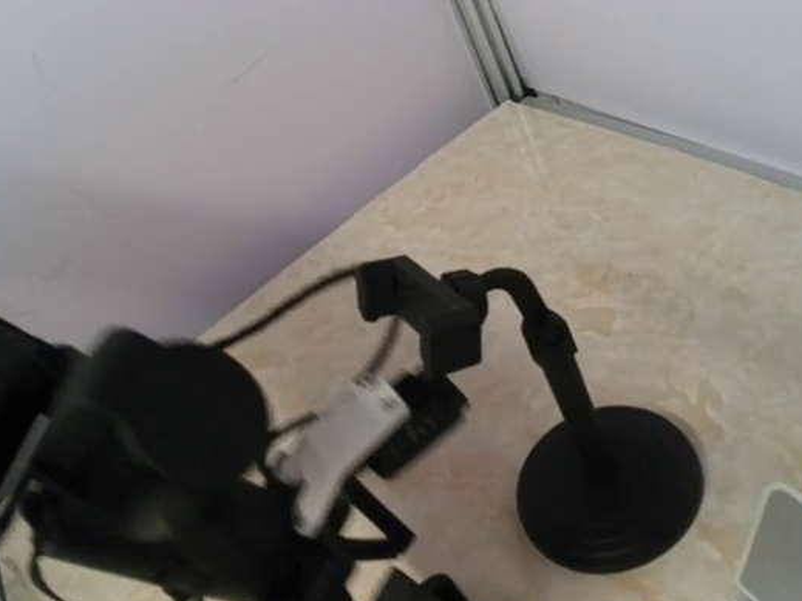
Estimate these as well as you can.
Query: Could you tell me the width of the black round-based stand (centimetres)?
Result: 11.1
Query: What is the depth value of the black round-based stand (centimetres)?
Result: 44.0
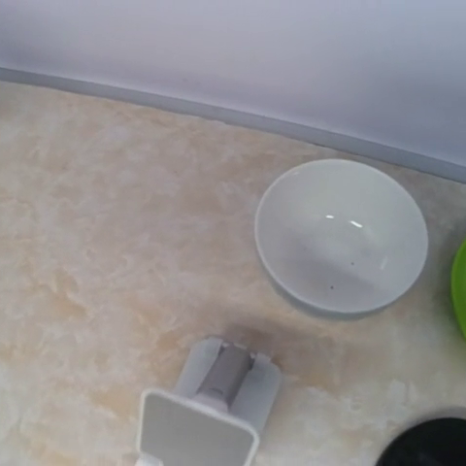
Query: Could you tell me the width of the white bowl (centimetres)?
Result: 11.6
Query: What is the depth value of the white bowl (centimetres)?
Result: 36.6
